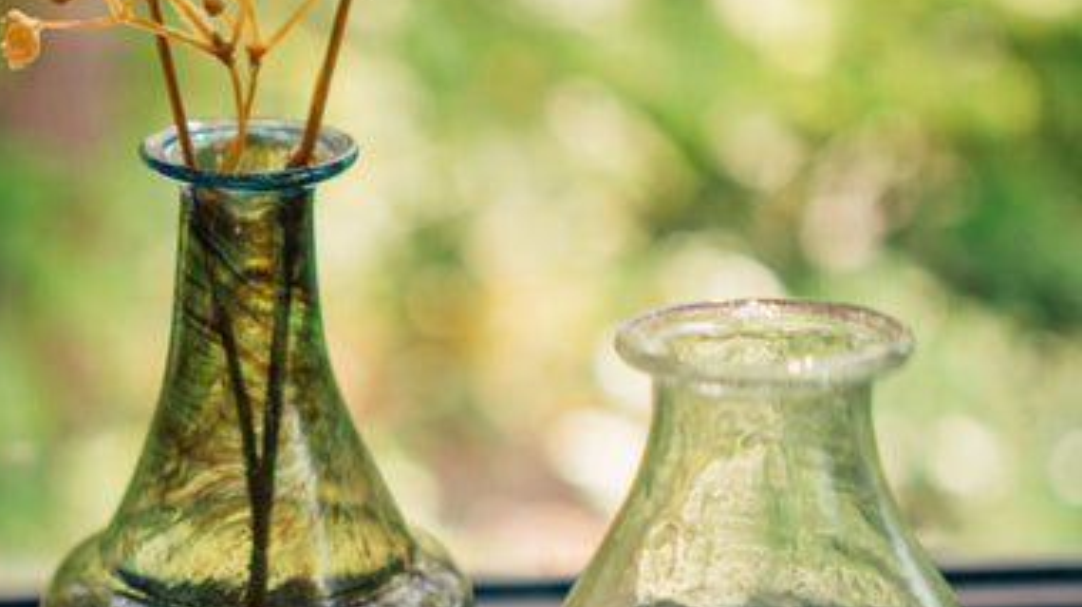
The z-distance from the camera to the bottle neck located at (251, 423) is 52 centimetres.
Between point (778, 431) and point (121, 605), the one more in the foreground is point (778, 431).
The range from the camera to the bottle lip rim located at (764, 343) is 46 centimetres.
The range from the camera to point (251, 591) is 52 centimetres.
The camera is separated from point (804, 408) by 45 centimetres.
